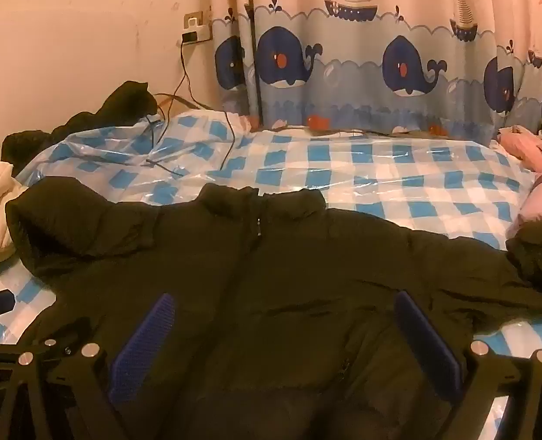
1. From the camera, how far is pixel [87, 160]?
Maybe 20.9 inches.
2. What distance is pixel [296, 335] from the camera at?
Approximately 9.0 inches.
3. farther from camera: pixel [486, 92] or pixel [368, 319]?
Pixel [486, 92] is more distant.
